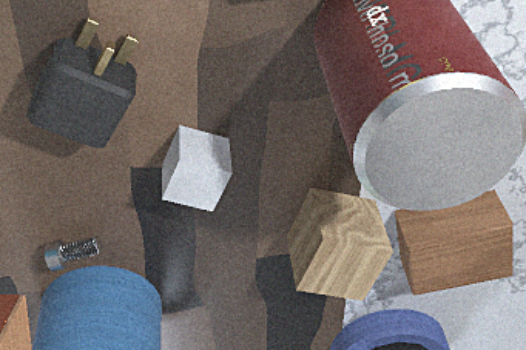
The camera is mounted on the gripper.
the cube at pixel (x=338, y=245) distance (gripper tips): 0.321 m
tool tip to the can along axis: 0.177 m
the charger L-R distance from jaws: 0.087 m to the left
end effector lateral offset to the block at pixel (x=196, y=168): 0.031 m to the left
